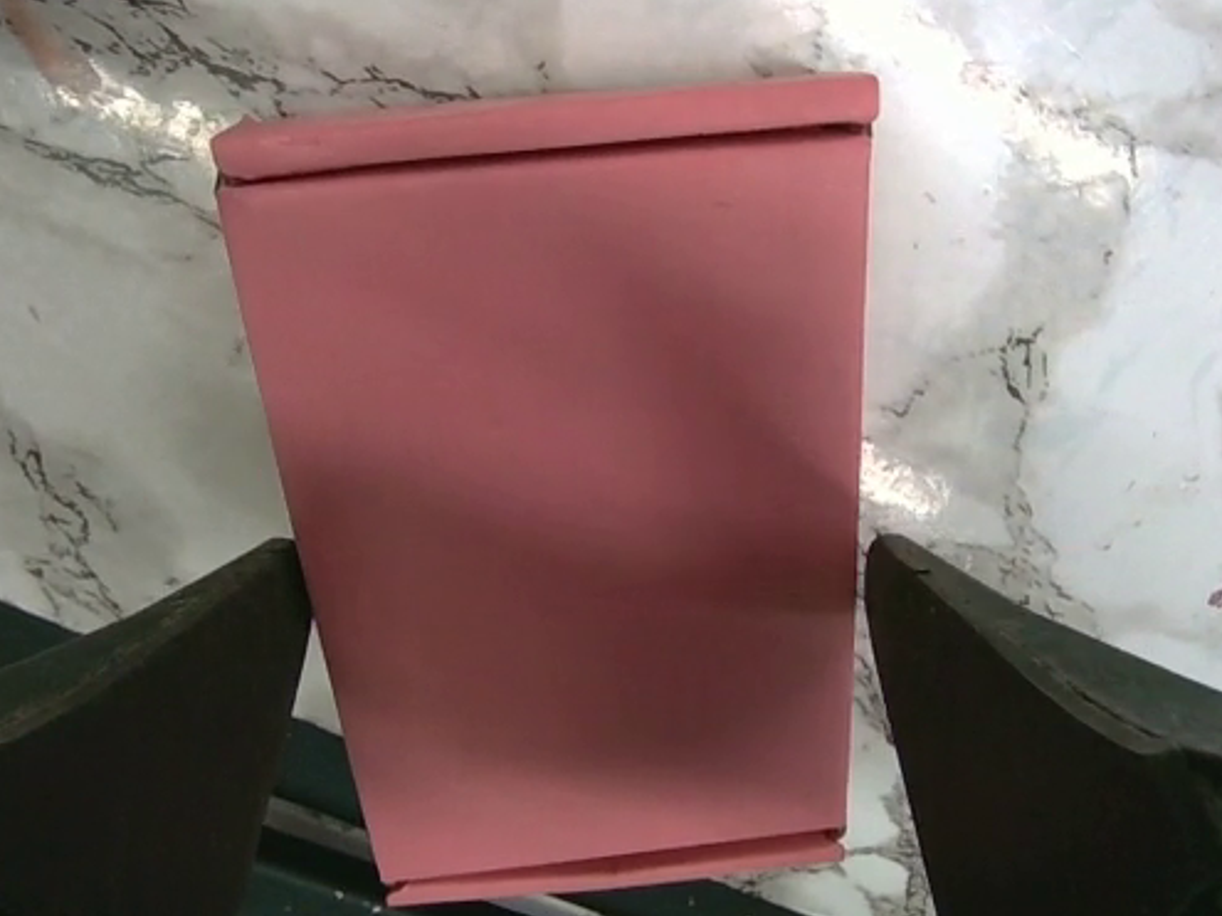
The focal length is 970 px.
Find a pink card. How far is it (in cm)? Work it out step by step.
Position in the image: (554, 329)
Edge pixels: (292, 514), (855, 471)
Size in pixels = sqrt((855 - 292)**2 + (514 - 471)**2) = 565 px
Actual size ~ 7.9 cm
Depth = focal length * actual size / size in pixels = 970 * 7.9 / 565 = 13.6 cm
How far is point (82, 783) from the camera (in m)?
0.087
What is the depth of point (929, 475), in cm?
16.8
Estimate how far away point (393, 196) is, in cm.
11.7
